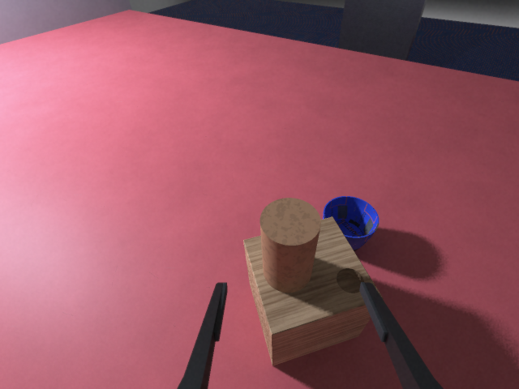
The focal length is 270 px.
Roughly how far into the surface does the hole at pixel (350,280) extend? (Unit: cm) about 0.8 centimetres
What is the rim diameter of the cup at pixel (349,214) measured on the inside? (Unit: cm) about 5.0 centimetres
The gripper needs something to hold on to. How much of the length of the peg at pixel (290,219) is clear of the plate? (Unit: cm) about 5.4 centimetres
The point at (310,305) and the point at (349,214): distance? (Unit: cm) about 14.8 centimetres
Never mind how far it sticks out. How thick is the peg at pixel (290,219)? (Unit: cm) about 3.3 centimetres
